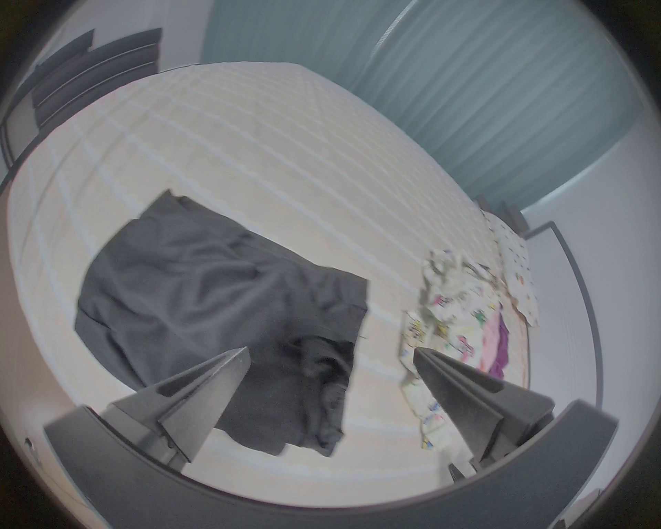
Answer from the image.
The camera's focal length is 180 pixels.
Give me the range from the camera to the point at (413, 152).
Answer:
~71.5 centimeters
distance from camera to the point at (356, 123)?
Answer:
~53.8 centimeters
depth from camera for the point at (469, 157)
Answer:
~100.5 centimeters
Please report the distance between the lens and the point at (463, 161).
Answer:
~104.7 centimeters
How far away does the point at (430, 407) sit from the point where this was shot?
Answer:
~18.7 centimeters
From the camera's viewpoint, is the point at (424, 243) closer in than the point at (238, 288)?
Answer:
no
